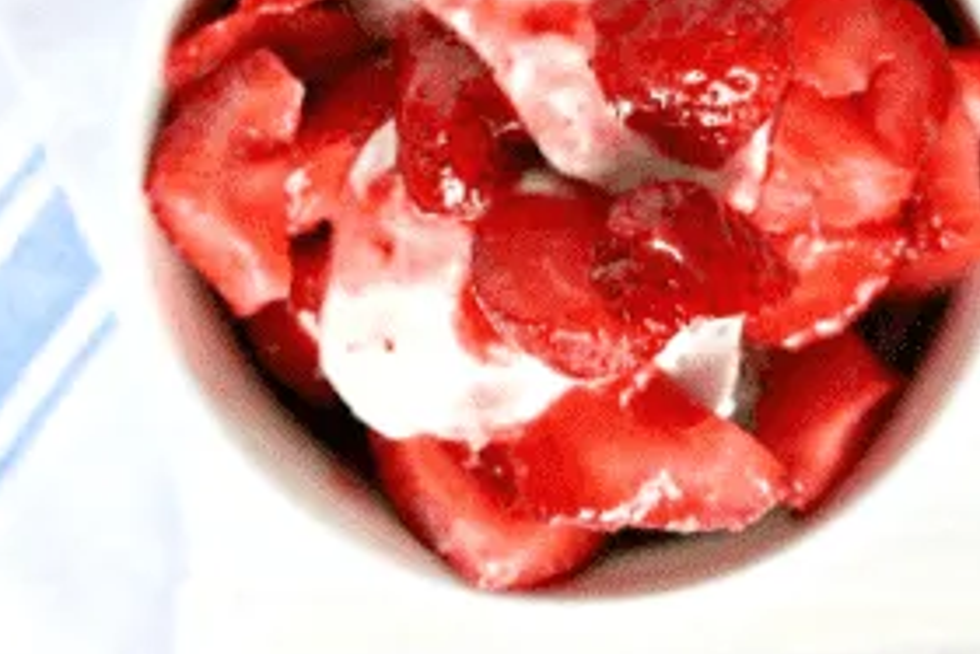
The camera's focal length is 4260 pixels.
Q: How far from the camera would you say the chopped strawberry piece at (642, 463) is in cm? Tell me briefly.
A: It's 53.4 centimeters away.
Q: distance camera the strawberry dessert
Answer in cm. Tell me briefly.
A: 53.9 centimeters.
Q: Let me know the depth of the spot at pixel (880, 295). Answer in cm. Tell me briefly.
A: Estimated at 55.9 centimeters.
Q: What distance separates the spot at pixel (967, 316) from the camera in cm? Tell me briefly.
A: Roughly 54.3 centimeters.
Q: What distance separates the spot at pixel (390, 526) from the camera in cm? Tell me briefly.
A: About 55.2 centimeters from the camera.
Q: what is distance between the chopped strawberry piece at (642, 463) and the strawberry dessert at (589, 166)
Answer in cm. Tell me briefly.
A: Estimated: 3.8 centimeters.
